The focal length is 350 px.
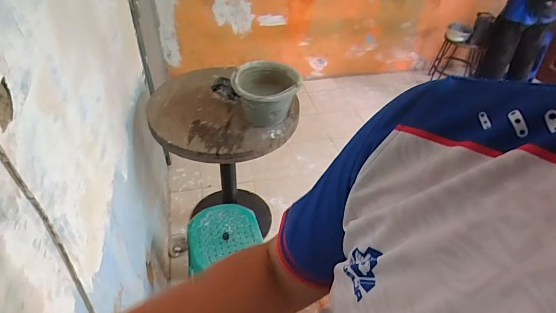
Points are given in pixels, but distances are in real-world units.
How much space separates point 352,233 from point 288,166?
6.860 feet

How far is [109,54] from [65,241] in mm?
692

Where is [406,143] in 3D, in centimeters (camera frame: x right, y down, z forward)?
(9.2, -0.9, 25.3)

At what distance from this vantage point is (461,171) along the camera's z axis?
0.743 feet

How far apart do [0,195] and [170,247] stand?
1.439m

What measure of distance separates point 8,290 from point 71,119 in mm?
387

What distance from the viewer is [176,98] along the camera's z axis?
1412mm

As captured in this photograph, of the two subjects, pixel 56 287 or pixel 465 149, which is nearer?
pixel 465 149

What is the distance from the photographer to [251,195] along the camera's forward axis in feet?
6.971

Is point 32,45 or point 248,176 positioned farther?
point 248,176

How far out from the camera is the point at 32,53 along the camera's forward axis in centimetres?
58.7

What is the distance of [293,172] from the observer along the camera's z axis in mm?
2336

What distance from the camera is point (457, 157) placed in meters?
0.230

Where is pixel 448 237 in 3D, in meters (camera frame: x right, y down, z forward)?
(0.102, 0.049, 0.212)

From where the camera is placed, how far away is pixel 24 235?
51.5cm

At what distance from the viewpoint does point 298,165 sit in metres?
2.399

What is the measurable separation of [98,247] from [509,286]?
2.722 ft

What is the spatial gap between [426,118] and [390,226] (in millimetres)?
81

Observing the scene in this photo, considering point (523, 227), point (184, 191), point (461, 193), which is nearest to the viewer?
point (523, 227)

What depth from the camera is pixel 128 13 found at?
1679 mm

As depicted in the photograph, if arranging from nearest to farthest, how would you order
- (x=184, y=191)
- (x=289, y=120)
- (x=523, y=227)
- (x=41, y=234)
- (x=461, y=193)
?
(x=523, y=227), (x=461, y=193), (x=41, y=234), (x=289, y=120), (x=184, y=191)

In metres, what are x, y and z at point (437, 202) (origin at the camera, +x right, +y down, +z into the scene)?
(0.101, 0.029, 0.222)

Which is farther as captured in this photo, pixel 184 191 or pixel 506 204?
pixel 184 191
